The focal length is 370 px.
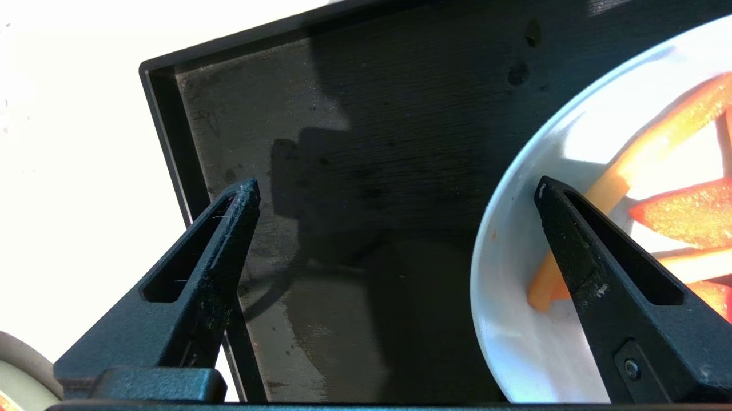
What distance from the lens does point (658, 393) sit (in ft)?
0.233

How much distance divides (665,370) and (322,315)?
0.135m

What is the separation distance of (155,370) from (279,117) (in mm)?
113

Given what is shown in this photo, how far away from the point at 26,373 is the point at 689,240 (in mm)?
386

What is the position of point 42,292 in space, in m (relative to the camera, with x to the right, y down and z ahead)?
(-0.212, 0.052, 0.239)

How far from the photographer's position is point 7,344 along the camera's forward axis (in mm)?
264

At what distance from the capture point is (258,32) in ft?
0.459

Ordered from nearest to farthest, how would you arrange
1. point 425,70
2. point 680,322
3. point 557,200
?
point 680,322, point 557,200, point 425,70

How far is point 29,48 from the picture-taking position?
0.187m

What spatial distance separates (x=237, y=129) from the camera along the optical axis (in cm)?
16.1

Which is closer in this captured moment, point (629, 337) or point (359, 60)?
point (629, 337)

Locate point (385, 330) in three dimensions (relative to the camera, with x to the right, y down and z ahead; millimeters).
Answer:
(8, 54, 170)

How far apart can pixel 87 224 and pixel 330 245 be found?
0.152 meters

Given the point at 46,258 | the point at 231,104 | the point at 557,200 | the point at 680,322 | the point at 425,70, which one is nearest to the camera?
the point at 680,322

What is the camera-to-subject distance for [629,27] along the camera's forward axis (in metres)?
0.115

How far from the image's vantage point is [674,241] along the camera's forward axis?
125mm

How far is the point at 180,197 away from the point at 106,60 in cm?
8.0

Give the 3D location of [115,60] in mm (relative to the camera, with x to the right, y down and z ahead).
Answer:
(-120, -73, 175)

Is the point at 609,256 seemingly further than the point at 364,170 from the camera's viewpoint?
No

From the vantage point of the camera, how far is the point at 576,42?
119 mm

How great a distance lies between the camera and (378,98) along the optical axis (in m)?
0.141

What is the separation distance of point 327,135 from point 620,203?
0.358 ft

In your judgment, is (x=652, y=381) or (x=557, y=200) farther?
(x=557, y=200)
